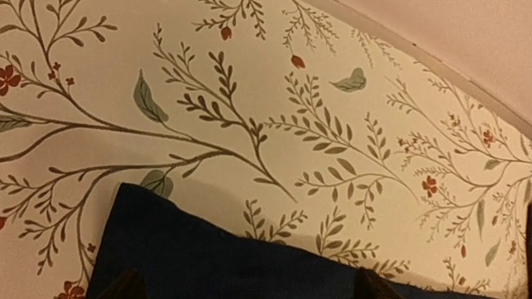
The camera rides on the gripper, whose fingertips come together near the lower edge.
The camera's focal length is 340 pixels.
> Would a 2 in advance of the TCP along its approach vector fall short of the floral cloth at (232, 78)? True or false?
true
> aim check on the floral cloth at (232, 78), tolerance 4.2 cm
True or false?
true
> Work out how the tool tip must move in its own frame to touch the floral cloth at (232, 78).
0.3 in to the left / 1.1 in up / 4.1 in forward
